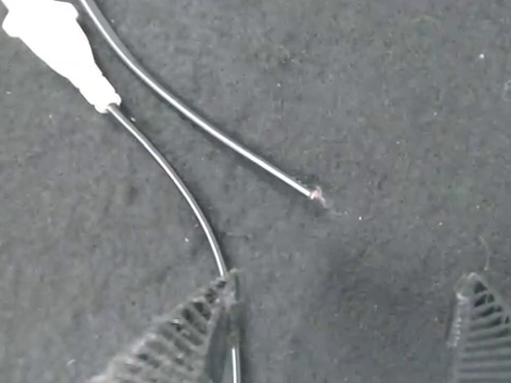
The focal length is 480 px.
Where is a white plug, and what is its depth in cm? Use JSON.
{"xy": [43, 21], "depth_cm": 16.3}
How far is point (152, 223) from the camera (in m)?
0.165
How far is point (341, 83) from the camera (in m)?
0.167
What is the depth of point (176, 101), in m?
0.167
